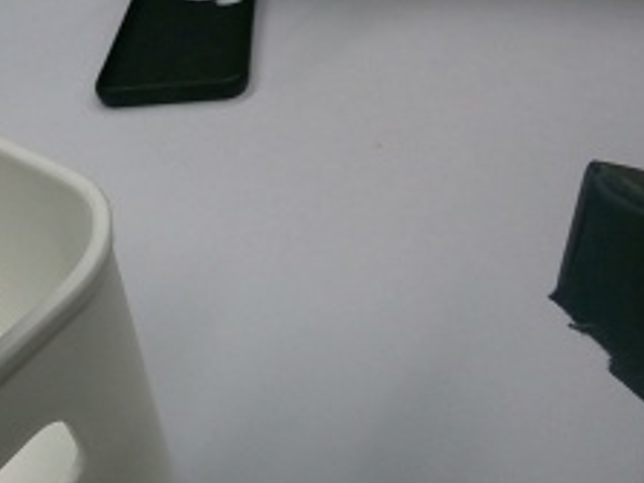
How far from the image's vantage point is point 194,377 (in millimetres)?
189

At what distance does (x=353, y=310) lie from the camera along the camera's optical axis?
0.21 meters

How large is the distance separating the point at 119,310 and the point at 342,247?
127 millimetres

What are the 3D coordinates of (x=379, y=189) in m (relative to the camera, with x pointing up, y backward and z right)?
(0.020, -0.249, 0.021)

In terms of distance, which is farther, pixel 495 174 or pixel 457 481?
pixel 495 174

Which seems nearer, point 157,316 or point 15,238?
point 15,238

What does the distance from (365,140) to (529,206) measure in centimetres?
7.2

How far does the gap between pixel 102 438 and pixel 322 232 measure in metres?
0.13

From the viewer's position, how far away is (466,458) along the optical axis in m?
0.17

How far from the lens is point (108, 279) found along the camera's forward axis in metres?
0.10

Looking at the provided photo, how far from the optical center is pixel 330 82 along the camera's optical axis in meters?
0.31

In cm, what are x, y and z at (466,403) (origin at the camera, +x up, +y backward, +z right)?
(-4.4, -18.3, 3.9)

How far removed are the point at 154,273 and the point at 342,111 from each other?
0.396 ft

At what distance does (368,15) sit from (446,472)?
26.8cm

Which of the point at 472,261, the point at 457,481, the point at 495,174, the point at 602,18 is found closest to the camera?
the point at 457,481

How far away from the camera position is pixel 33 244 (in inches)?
5.45

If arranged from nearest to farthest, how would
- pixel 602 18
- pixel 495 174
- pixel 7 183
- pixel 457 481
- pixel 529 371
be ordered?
1. pixel 7 183
2. pixel 457 481
3. pixel 529 371
4. pixel 495 174
5. pixel 602 18

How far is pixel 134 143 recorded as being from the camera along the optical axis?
0.914 ft

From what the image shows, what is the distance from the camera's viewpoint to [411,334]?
200mm

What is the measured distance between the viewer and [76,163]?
0.880 ft

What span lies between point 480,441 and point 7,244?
0.436ft

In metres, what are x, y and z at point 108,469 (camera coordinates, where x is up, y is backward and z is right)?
(-0.046, -0.122, -0.043)

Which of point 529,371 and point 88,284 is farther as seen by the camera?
point 529,371
